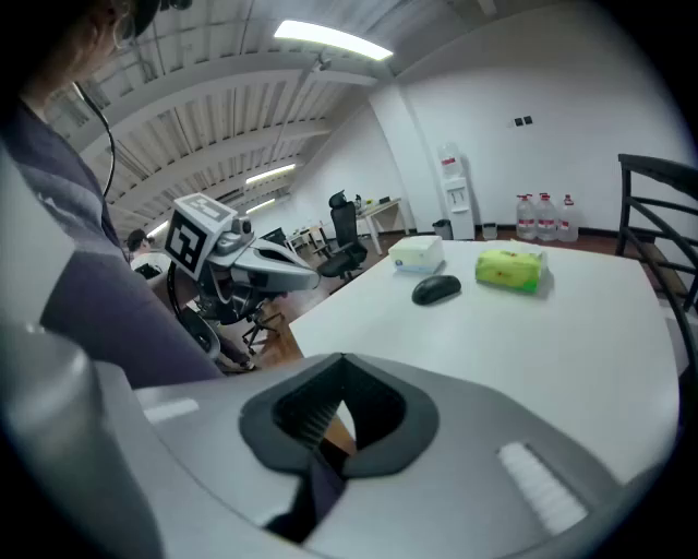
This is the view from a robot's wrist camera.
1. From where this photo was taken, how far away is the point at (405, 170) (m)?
2.36 m
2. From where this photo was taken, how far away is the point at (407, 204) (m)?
2.89 m
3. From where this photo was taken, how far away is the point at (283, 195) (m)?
5.06 m
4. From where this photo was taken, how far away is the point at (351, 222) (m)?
1.81 m
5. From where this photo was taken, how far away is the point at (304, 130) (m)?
2.74 m
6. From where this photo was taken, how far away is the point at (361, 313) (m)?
0.41 m
